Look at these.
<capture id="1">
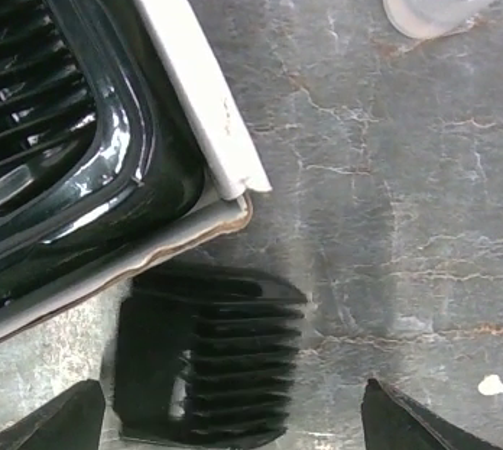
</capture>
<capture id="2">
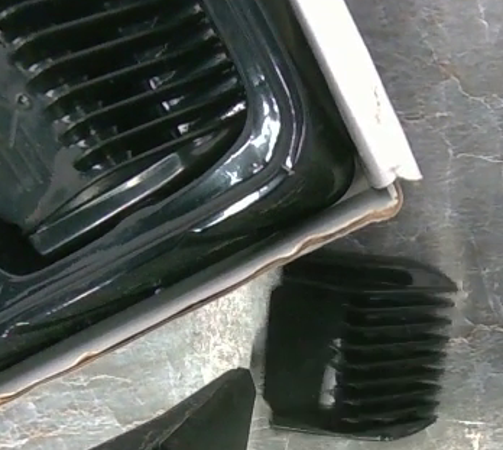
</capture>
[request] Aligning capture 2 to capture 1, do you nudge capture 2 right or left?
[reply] left
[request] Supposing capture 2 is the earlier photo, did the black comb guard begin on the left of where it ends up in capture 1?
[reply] no
